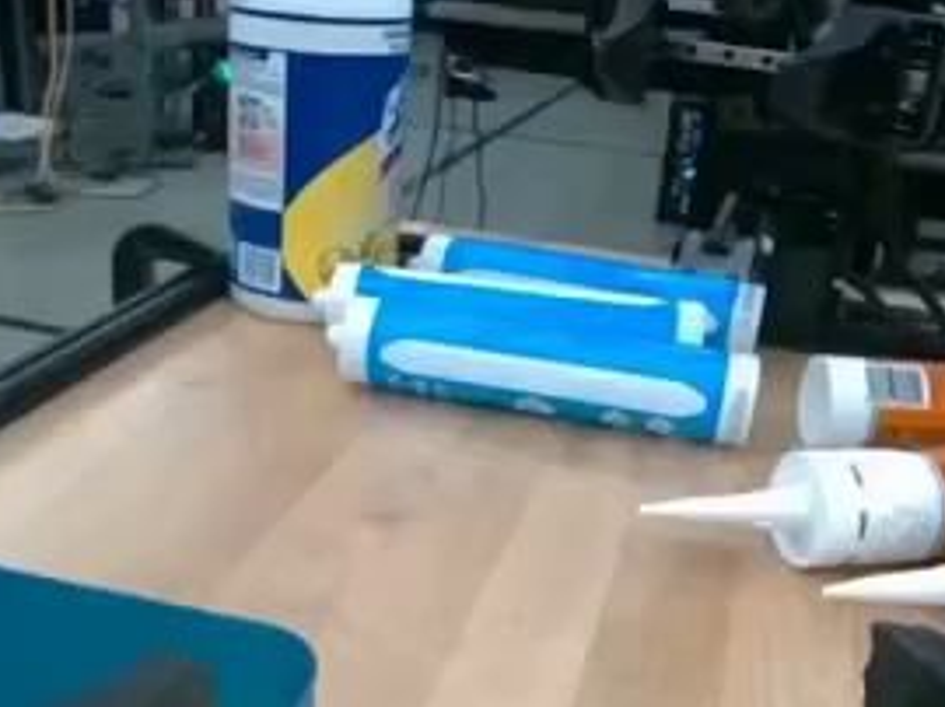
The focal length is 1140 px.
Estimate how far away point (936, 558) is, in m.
0.470
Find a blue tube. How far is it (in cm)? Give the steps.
Position in the image: (614, 383)
Opposite edges: (326, 332), (755, 403)
Size in pixels = √((755 - 326)² + (403 - 332)²) = 435 px
Physical size ≈ 22.3 cm
Distance = focal length × physical size / size in pixels = 1140 × 22.3 / 435 = 58.4 cm
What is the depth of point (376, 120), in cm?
66.6
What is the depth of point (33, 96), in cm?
450.3
